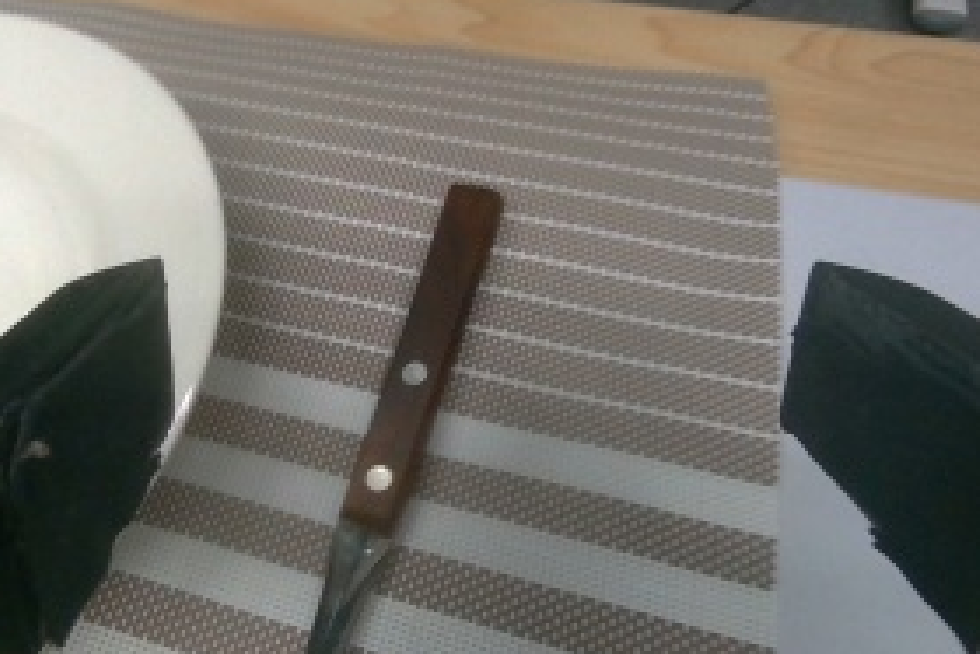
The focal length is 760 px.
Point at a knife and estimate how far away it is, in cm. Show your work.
Pixel: (390, 459)
Opposite edges: (371, 426), (424, 444)
Size in pixels = √((424 − 371)² + (444 − 426)²) = 56 px
Real size ≈ 1.3 cm
Distance from the camera = focal length × real size / size in pixels = 760 × 1.3 / 56 = 17.6 cm
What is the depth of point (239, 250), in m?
0.221
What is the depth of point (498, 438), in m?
0.184
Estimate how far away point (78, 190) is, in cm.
20.5
